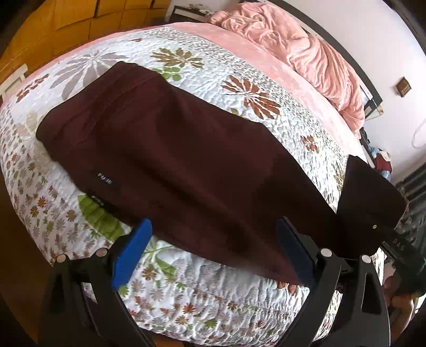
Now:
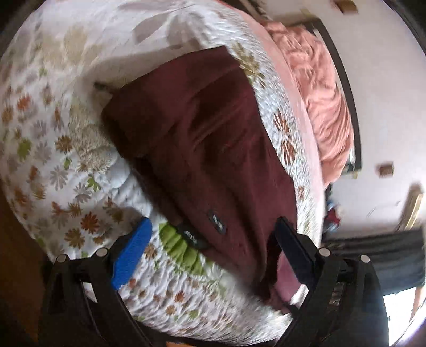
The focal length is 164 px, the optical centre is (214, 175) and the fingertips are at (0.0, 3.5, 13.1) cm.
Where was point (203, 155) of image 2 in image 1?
[95, 139]
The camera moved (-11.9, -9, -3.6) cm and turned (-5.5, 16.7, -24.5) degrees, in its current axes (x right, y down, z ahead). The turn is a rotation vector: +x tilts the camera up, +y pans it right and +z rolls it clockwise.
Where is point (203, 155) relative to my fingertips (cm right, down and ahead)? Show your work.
Match in image 1: (95, 139)
Lens distortion: too large to triangulate
Estimated depth ≈ 14.1 cm
Right of the camera = (x − centre x) × depth / focal length = (203 − 214) × 14.1 / 164 = -0.9 cm
Down from the camera = (y − centre y) × depth / focal length = (155 − 175) × 14.1 / 164 = -1.7 cm
From the fingertips = (right, down, depth) − fingertips = (-0.9, -1.7, 14.1) − (0.0, 3.5, 13.1) = (-0.9, -5.2, 1.0) cm
Would the fingertips close on that exact spot? no
